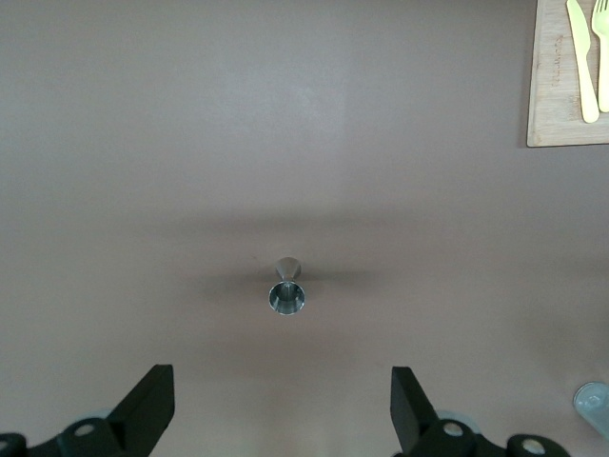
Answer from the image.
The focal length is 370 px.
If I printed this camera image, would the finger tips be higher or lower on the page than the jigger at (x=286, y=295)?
Lower.
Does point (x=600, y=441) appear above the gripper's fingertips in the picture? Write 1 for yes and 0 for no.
0.
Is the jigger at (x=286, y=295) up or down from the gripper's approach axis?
Down.
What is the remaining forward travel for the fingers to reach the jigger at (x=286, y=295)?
About 32.8 centimetres.
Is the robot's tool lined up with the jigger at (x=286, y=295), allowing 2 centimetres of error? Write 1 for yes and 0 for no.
0
